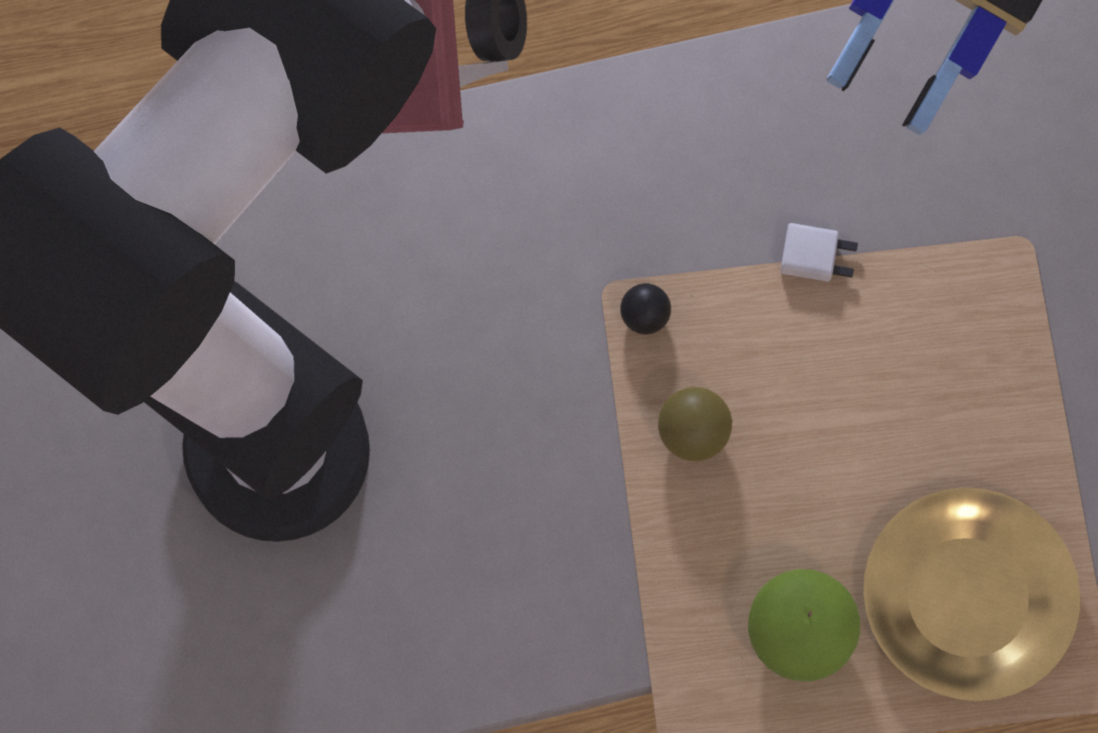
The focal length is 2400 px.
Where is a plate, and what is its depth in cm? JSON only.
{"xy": [972, 594], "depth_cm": 181.1}
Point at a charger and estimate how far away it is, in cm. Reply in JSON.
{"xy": [813, 252], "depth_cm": 187.4}
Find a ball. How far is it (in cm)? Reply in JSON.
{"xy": [645, 308], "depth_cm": 184.1}
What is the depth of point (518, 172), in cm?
191.8
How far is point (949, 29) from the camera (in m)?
1.952
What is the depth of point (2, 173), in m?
1.255
